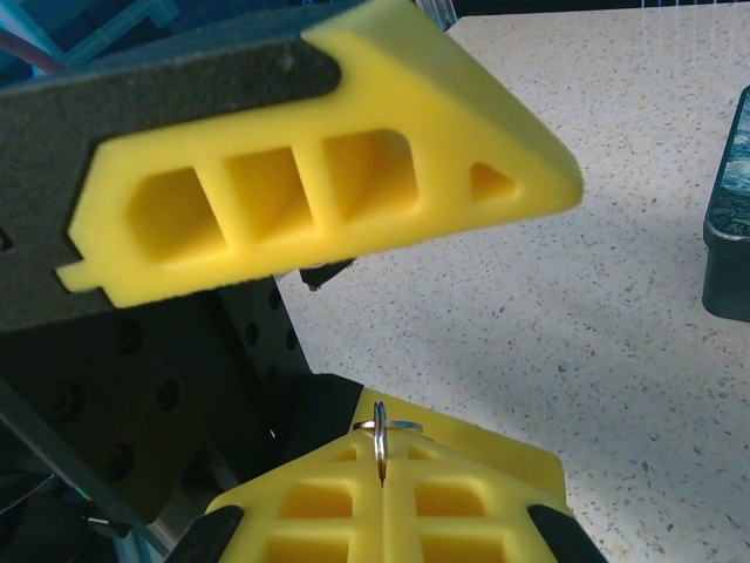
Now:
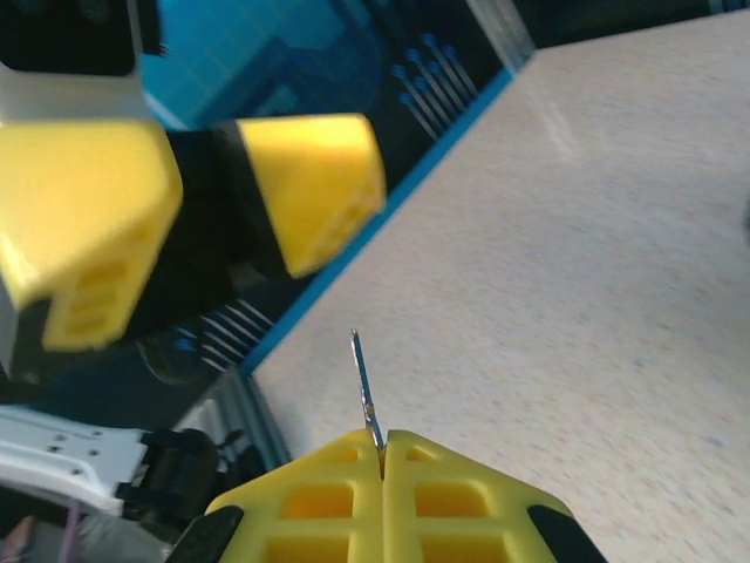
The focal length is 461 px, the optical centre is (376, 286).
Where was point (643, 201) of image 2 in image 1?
hidden
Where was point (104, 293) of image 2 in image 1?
moved
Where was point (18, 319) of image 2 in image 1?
moved
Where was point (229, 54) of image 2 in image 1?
out of view
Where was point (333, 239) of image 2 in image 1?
moved
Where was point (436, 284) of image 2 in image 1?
hidden
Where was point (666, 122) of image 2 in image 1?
[592, 106]
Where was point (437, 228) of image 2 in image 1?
hidden
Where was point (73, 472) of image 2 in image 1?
moved
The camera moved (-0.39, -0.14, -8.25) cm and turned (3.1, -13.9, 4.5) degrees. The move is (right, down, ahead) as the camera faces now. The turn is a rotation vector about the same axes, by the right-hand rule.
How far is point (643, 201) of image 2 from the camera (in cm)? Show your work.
Match in image 1: hidden, so can't triangulate
Depth ~ 42.7 cm
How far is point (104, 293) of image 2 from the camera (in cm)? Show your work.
Match in image 1: it moved, so can't triangulate
Depth ~ 9.6 cm
